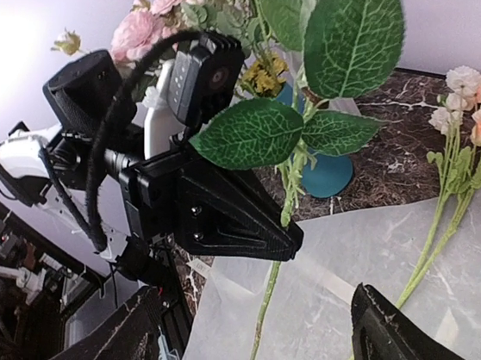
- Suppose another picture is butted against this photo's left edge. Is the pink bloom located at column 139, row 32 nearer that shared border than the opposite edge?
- yes
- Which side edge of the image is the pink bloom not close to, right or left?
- right
